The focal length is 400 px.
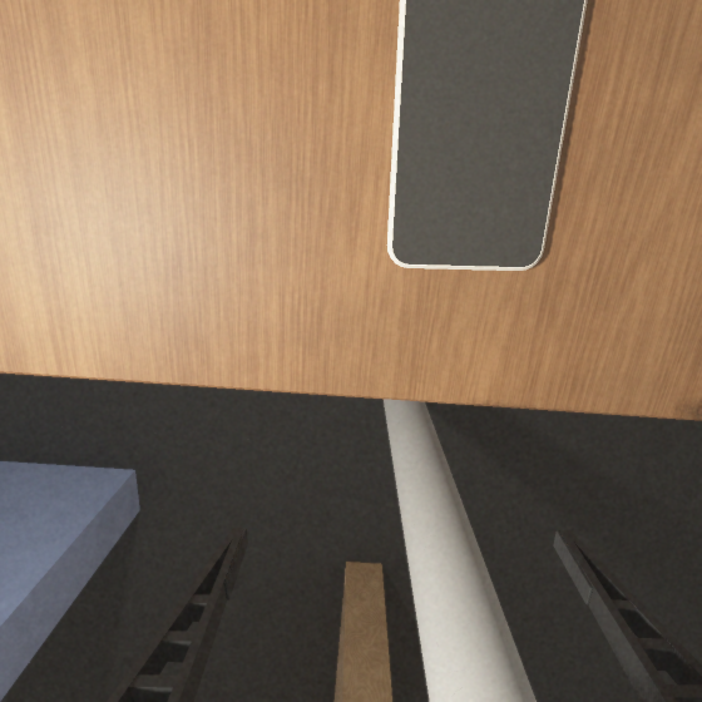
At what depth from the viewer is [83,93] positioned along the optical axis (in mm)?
177

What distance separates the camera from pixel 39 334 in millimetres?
213

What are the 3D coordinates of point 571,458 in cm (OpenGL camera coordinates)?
(69.1, -33.7, -126.1)

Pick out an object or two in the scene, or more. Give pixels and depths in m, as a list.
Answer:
- phone [479,129]: 0.173 m

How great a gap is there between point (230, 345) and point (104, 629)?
6.216 feet

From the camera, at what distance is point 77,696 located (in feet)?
5.397

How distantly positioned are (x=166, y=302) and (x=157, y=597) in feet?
5.504

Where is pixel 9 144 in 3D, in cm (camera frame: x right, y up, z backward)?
(-15.6, 9.4, -18.4)

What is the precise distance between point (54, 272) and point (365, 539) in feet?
4.494

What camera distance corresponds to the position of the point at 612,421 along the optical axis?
1.219 meters

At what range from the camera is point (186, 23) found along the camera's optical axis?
168mm

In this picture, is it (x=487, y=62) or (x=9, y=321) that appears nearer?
(x=487, y=62)

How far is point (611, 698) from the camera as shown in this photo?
1.619 m

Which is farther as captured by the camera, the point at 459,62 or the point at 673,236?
the point at 673,236

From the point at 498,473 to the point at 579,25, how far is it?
1293 mm

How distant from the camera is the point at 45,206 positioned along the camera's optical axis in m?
0.192

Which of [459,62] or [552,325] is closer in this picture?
[459,62]

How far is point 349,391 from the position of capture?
222 millimetres
